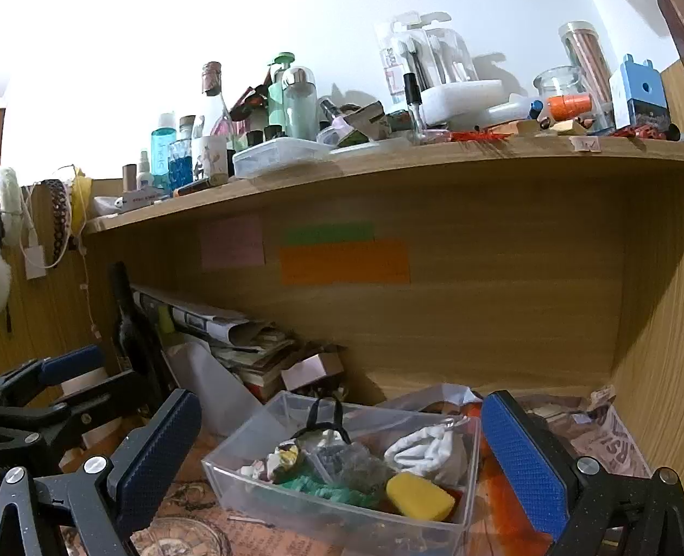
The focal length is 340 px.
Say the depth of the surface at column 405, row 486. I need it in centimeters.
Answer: 26.9 centimeters
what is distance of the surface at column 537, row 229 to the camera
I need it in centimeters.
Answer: 38.3 centimeters
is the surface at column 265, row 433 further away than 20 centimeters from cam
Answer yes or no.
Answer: yes
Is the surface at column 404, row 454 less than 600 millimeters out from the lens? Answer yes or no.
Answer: yes
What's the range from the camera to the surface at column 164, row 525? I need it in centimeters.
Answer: 25.3 centimeters
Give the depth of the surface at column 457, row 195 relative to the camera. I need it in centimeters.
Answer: 41.6 centimeters
